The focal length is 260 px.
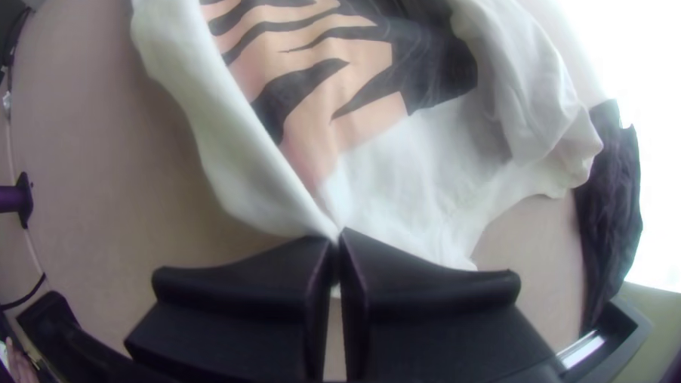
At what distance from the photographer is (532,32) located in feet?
0.39

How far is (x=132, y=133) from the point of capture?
0.14 m

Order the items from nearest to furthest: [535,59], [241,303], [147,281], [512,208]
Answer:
[241,303], [535,59], [147,281], [512,208]

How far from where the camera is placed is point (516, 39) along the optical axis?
0.12m

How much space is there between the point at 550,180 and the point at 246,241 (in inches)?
10.32

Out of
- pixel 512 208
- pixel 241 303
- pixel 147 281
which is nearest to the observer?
pixel 241 303

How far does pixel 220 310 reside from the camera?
3.8 centimetres

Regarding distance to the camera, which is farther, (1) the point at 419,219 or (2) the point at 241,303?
(1) the point at 419,219

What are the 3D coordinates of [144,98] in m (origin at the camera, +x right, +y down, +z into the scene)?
(-0.141, -0.062, 0.137)

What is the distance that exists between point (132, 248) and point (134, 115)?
0.10 meters

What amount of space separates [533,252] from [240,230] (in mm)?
250

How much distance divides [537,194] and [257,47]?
0.827ft

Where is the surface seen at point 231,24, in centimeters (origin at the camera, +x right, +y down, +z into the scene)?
(-7.0, -10.4, 12.8)

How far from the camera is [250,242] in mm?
154

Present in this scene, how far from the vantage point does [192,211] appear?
148 mm

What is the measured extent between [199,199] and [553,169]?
0.29 meters

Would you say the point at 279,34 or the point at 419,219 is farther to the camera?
the point at 419,219

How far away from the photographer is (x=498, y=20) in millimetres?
116

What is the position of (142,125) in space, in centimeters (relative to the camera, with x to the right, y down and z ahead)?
(-13.9, -4.2, 13.9)

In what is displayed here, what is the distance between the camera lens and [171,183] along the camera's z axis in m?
0.14

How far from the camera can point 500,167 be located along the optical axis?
0.16 m

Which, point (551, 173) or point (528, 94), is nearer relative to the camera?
point (528, 94)

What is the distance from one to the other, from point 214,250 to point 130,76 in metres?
0.15
